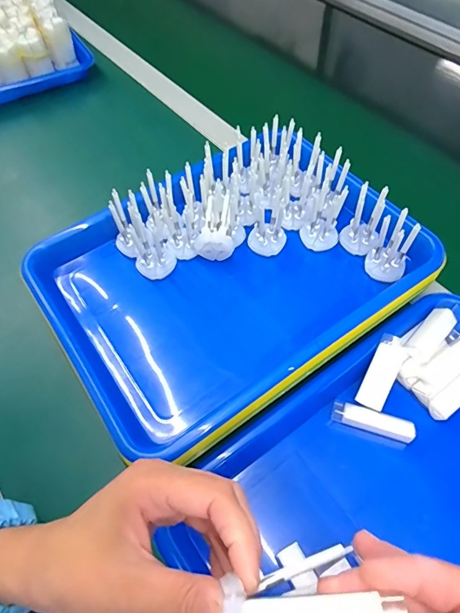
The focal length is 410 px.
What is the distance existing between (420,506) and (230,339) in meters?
0.202

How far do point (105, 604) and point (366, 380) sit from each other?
247mm

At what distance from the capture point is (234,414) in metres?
0.300

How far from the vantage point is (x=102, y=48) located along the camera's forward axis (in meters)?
0.693

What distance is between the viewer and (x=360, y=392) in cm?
34.7

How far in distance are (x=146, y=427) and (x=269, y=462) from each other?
10.3 centimetres

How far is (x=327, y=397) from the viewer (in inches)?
13.77

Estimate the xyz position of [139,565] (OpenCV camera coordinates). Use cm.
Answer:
(-4.2, 12.0, 19.1)

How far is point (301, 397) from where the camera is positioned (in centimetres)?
33.4

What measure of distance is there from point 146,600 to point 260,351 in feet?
0.669

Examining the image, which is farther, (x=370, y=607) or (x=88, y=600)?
(x=88, y=600)

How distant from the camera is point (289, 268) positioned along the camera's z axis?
406 mm

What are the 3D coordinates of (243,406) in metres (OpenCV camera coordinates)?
(0.010, 0.074, 0.302)

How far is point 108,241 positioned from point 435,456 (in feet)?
1.195

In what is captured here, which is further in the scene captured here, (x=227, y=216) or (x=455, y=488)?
(x=227, y=216)

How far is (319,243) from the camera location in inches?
15.98

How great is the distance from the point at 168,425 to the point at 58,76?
582mm

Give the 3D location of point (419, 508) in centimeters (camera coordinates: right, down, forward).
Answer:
(15.0, 16.0, 32.4)

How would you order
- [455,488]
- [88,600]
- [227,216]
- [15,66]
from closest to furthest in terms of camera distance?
[88,600] → [455,488] → [227,216] → [15,66]

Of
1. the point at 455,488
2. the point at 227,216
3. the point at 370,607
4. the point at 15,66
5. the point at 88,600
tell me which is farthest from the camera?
the point at 15,66

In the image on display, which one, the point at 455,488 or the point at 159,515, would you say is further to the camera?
the point at 455,488

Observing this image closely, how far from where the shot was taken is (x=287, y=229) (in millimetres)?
420

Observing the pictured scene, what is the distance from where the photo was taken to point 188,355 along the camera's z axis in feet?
1.167
